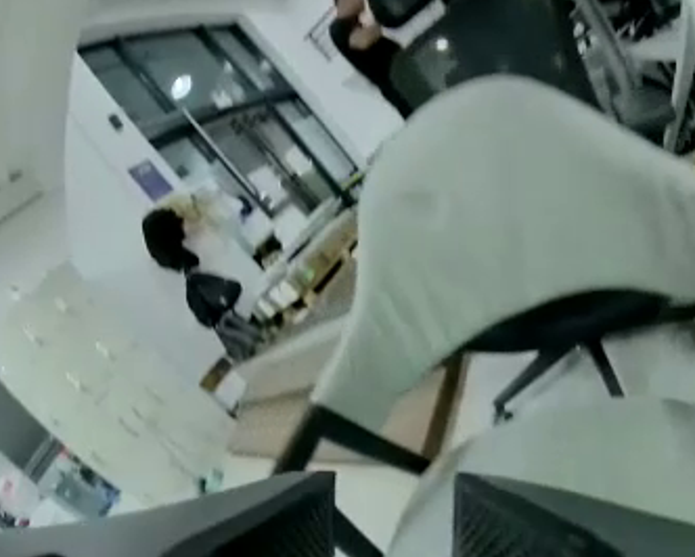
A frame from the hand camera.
What's the z-distance of pixel (195,139) from the camera in m?
Answer: Roughly 4.1m from the viewpoint.
What's the z-distance of pixel (467,444) from the camera in m?
Answer: Roughly 0.4m from the viewpoint.
What's the z-distance of pixel (187,246) from the camera in m?
Answer: Roughly 2.9m from the viewpoint.
What's the z-distance of pixel (241,315) from the camera in m?
Answer: Roughly 2.9m from the viewpoint.
What's the z-distance of pixel (327,118) from the camera in m?
Answer: Roughly 5.7m from the viewpoint.
What's the z-distance of pixel (116,317) from the camera in m?
Answer: Roughly 2.2m from the viewpoint.
